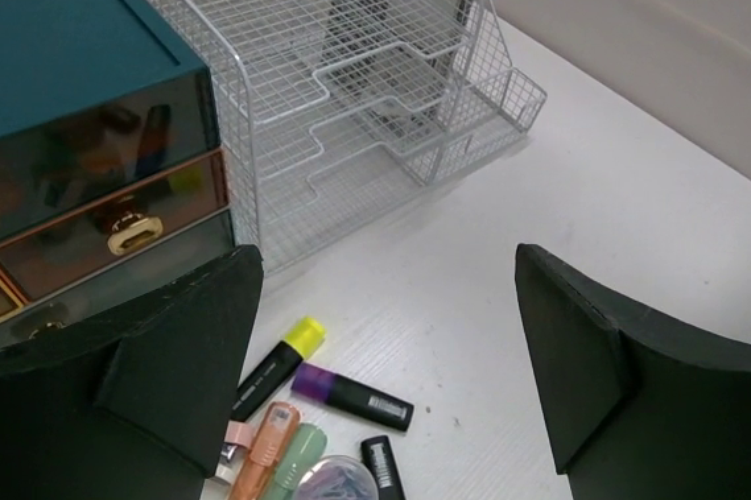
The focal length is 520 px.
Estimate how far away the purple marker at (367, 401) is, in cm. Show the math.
Actual size ≈ 10.5 cm
Opposite edges: (294, 376), (411, 417)
Apparent size = √((411 − 294)² + (417 − 376)²) = 124 px
Distance from the camera = focal length × actual size ÷ apparent size = 520 × 10.5 ÷ 124 = 44.0 cm
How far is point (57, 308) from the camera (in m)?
0.39
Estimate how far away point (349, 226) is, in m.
0.56
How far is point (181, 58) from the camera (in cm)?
33.5
